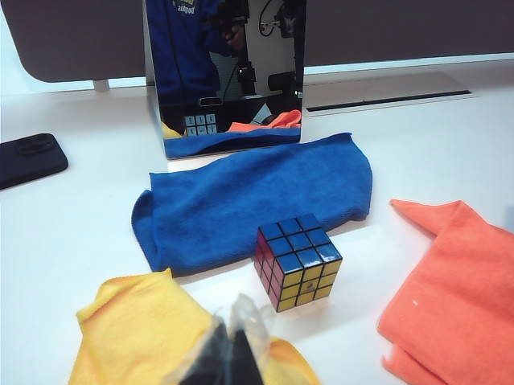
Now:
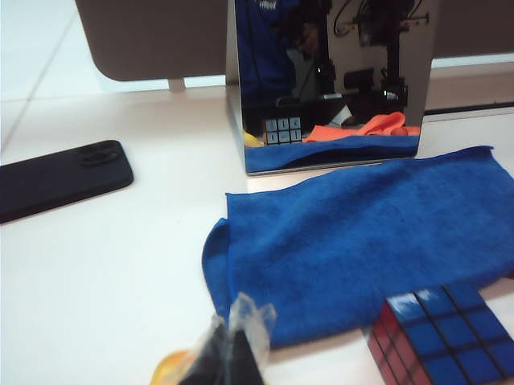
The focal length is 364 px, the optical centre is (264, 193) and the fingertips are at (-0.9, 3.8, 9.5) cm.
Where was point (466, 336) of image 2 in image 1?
[305, 243]
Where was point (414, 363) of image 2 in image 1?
[273, 261]
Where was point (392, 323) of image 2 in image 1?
[263, 243]
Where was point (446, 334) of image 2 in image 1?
[293, 243]
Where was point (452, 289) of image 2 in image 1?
[301, 219]
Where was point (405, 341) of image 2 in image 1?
[268, 250]
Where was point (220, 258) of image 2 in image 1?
[146, 219]
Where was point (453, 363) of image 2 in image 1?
[294, 257]
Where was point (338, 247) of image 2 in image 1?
[236, 206]
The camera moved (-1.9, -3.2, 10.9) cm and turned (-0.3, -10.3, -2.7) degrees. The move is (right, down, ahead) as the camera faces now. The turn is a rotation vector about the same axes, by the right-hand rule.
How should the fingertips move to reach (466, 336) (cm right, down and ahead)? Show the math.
In image 1: (305, 243)
Lens distortion: small
Corrected for the turn = (305, 243) rotated by (0.3, 10.3, 2.7) degrees = (371, 246)
Shift in x = 371 - 466 = -95 px
Pixels from centre = 371 - 264 = 107 px
Depth = (focal length · move right - pixels from centre · move ahead) / shift = (364 · (-1.9) - 107 · 10.9) / (-95) = (-691.6 - 1166.3) / (-95) = -1857.9 / (-95) = 19.6 cm
Right of the camera = (x - centre x) · depth / focal length = (466 - 264) · 19.6 / 364 = 10.9 cm
Down from the camera = (y - centre y) · depth / focal length = (336 - 193) · 19.6 / 364 = 7.7 cm
Offset = (right, down, depth) - fingertips = (10.9, 7.7, 19.6) - (-0.9, 3.8, 9.5) = (11.8, 3.9, 10.1) cm
If I closed now, would that point be between the fingertips? no
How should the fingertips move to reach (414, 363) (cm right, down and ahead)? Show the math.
In image 1: (273, 261)
Lens distortion: small
Corrected for the turn = (273, 261) rotated by (0.3, 10.3, 2.7) degrees = (336, 262)
Shift in y = 262 - 363 = -101 px
Pixels from centre = 262 - 193 = 69 px
Depth = (focal length · move down - pixels from centre · move ahead) / shift = (364 · (-3.2) - 69 · 10.9) / (-101) = (-1164.8 - 752.1) / (-101) = -1916.9 / (-101) = 19.0 cm
Right of the camera = (x - centre x) · depth / focal length = (414 - 264) · 19.0 / 364 = 7.8 cm
Down from the camera = (y - centre y) · depth / focal length = (363 - 193) · 19.0 / 364 = 8.9 cm
Offset = (right, down, depth) - fingertips = (7.8, 8.9, 19.0) - (-0.9, 3.8, 9.5) = (8.7, 5.1, 9.5) cm
If I closed now, would that point be between the fingertips? no
